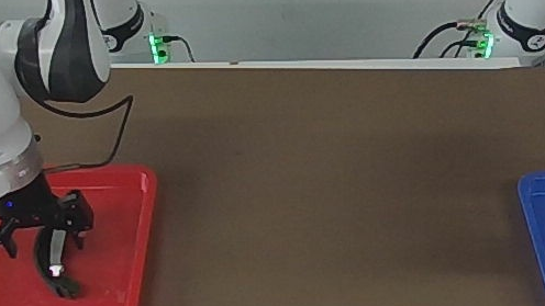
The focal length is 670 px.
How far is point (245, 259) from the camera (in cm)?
100.8
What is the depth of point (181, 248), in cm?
101.7
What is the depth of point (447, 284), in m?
0.992
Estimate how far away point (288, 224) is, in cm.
104.5
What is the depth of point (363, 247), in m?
1.025
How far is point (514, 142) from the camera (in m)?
1.151
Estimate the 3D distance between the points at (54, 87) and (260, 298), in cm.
39.8
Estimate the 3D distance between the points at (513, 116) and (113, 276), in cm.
71.7
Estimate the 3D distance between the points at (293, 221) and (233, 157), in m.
0.163
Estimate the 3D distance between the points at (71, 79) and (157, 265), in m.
0.325
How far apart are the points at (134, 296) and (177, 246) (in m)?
0.108
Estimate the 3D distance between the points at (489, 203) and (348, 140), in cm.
25.6
